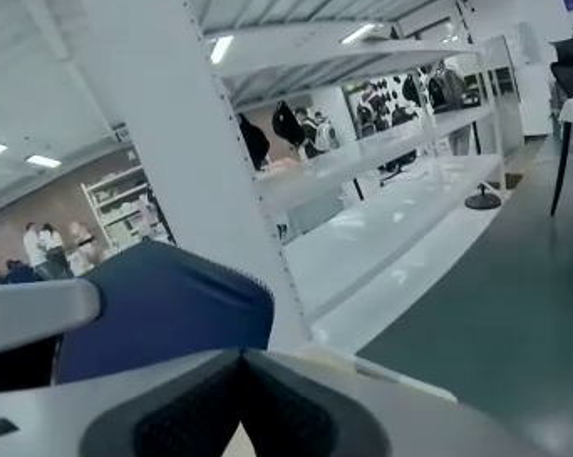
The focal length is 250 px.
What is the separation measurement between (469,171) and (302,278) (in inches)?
53.87

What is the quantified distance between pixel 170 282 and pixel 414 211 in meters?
1.271

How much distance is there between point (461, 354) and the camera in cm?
83.3

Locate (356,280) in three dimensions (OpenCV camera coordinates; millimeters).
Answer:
(266, 195, 951)

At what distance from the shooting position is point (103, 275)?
1.064 ft

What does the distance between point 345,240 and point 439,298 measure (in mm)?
541

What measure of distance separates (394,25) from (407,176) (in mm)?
1230

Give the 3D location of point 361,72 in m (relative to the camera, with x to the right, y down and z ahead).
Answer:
(0.472, -0.933, 1.390)

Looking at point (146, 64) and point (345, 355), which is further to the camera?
point (146, 64)

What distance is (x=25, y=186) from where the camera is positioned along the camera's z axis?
359.0 centimetres

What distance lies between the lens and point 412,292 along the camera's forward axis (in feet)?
4.957

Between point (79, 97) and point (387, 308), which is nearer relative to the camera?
point (387, 308)

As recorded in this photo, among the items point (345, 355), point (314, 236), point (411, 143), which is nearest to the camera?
point (345, 355)

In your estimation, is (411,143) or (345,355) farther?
(411,143)

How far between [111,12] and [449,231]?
7.950 ft

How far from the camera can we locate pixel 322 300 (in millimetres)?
903

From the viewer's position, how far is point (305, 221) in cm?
220.1

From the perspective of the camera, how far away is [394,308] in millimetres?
1431

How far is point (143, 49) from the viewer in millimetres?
424

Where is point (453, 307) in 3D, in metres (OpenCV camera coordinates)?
(0.770, 0.353, 1.057)

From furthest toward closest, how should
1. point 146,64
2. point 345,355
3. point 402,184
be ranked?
point 402,184 > point 146,64 > point 345,355

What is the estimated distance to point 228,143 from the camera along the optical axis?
0.555 m

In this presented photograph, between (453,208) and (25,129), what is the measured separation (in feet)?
15.760
